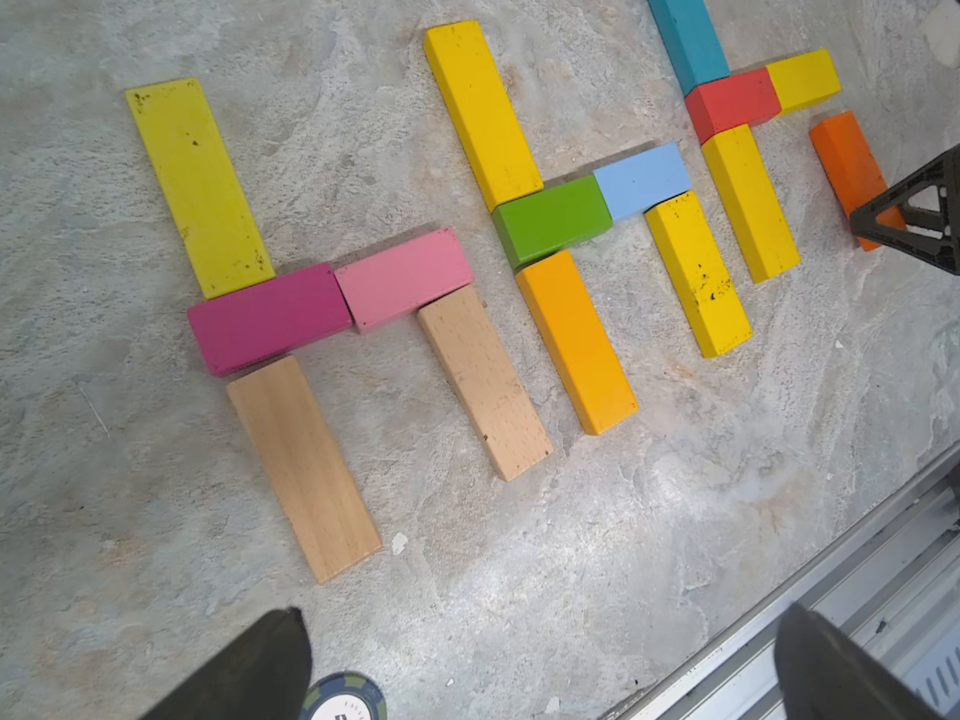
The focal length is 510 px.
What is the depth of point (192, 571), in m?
0.208
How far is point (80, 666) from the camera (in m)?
0.193
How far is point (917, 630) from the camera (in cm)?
31.9
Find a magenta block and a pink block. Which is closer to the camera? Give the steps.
Magenta block: at (266, 319), depth ≈ 22.3 cm
Pink block: at (403, 278), depth ≈ 24.7 cm
Depths: 22.3 < 24.7
Answer: magenta block
